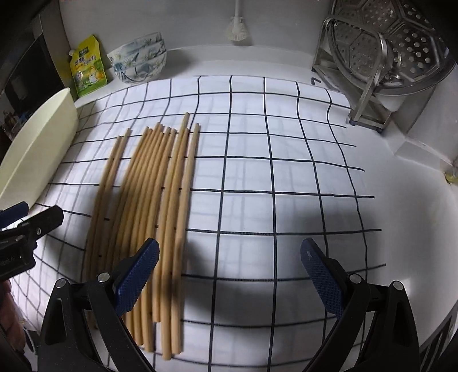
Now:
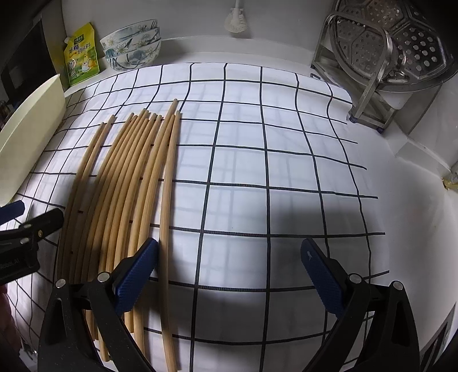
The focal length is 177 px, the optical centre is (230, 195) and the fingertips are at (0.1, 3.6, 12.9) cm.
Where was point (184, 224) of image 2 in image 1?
[203, 227]
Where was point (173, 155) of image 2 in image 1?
[190, 166]
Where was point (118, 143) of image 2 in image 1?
[138, 156]
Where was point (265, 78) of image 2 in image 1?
[268, 89]
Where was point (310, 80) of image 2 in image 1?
[310, 88]
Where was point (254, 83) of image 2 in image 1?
[258, 94]
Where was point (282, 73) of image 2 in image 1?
[284, 82]
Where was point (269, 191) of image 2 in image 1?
[275, 195]
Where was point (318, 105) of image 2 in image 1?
[318, 111]
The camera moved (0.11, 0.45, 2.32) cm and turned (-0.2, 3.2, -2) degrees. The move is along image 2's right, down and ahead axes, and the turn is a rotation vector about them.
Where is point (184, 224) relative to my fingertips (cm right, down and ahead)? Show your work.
Same point in image 1: (203, 227)
Lens distortion: small
Corrected for the turn = (203, 227) rotated by (0.2, -3.2, 2) degrees = (192, 226)
Shift in x = 192 - 184 = 8 px, too small to triangulate
Depth ≈ 12.3 cm
Right of the camera = (x - centre x) · depth / focal length = (184 - 230) · 12.3 / 177 = -3.2 cm
Down from the camera = (y - centre y) · depth / focal length = (224 - 195) · 12.3 / 177 = 2.0 cm
From the fingertips = (right, down, depth) - fingertips = (-3.2, 2.0, 12.3) - (0.1, 3.6, 12.9) = (-3.3, -1.6, -0.6) cm
If I closed now, would that point be between the fingertips? maybe
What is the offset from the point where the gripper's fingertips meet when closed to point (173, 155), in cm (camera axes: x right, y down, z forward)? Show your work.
Same point in image 1: (190, 166)
Lens distortion: small
Corrected for the turn = (190, 166) rotated by (0.2, -3.2, 2) degrees = (181, 163)
Shift in x = 181 - 173 = 8 px, too small to triangulate
Depth ≈ 14.9 cm
Right of the camera ≈ -5.0 cm
Down from the camera ≈ -3.6 cm
From the fingertips = (right, down, depth) - fingertips = (-5.0, -3.6, 14.9) - (0.1, 3.6, 12.9) = (-5.1, -7.2, 2.0) cm
If I closed now, would that point be between the fingertips? no
